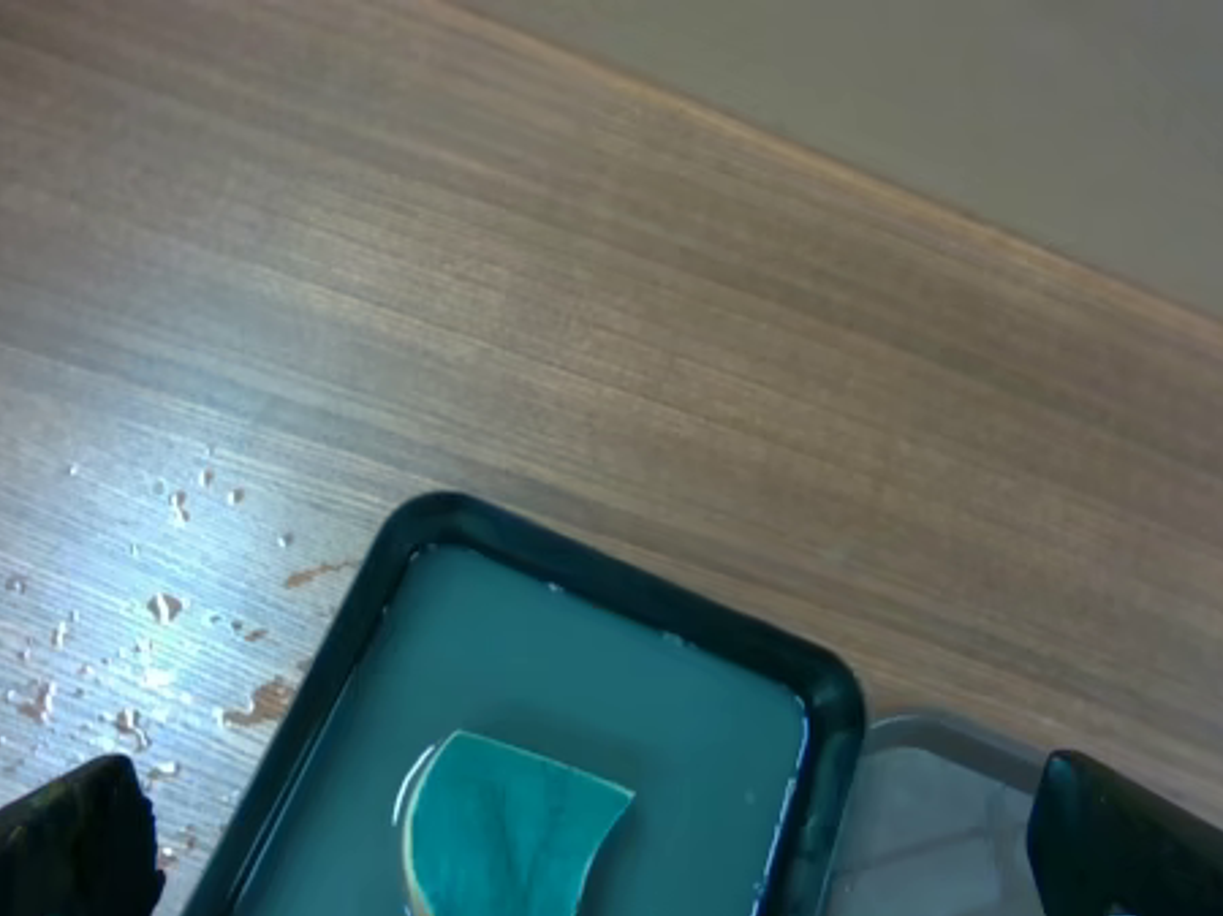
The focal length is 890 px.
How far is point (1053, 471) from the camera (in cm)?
41.3
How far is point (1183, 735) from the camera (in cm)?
37.2
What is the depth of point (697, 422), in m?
0.396
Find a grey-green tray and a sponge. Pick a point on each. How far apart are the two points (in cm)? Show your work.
Grey-green tray: pixel (947, 792), depth ≈ 34.6 cm
Sponge: pixel (515, 827), depth ≈ 29.0 cm
Difference in the image plane ≈ 16.6 cm
Depth difference = 34.6 - 29.0 = 5.6 cm
Distance = sqrt(difference in the image plane^2 + depth difference^2) = sqrt(16.6^2 + 5.6^2) = 17.5 cm
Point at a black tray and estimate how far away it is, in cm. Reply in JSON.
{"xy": [621, 583], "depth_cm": 33.4}
